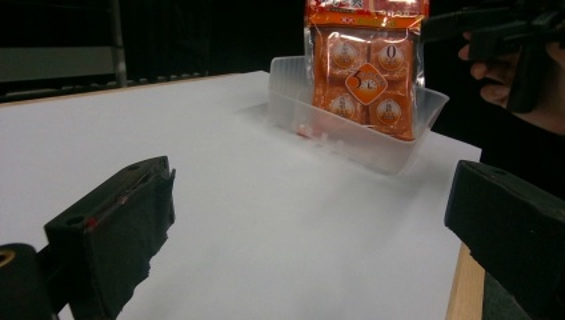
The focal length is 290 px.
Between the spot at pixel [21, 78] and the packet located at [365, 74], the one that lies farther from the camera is the spot at pixel [21, 78].
